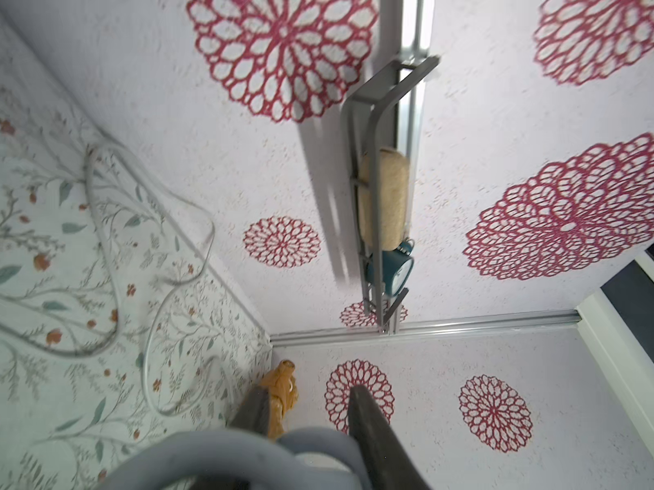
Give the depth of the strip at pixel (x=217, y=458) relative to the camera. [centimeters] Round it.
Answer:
around 6 centimeters
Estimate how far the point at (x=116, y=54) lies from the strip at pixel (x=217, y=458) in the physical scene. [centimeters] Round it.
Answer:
around 43 centimeters
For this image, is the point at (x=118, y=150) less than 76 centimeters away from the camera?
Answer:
yep
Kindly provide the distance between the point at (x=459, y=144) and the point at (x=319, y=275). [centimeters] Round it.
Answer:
around 41 centimeters
